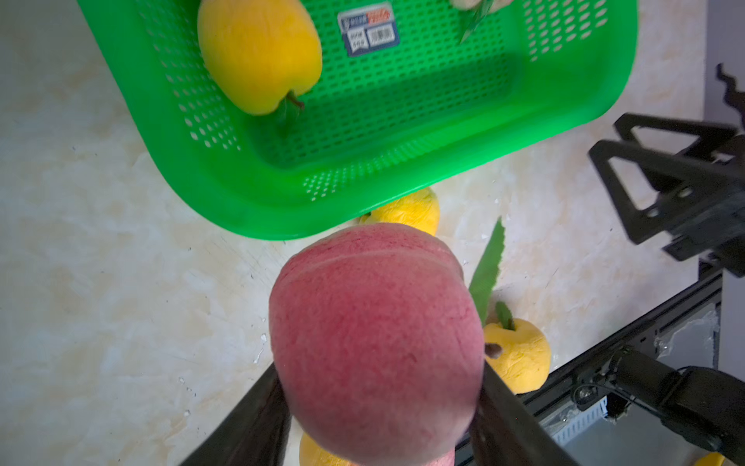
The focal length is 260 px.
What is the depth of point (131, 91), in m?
0.123
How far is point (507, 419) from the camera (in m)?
0.065
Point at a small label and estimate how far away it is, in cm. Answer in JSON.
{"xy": [368, 28], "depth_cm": 23.3}
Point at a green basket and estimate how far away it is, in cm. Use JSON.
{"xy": [417, 110], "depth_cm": 26.0}
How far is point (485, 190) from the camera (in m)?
0.306
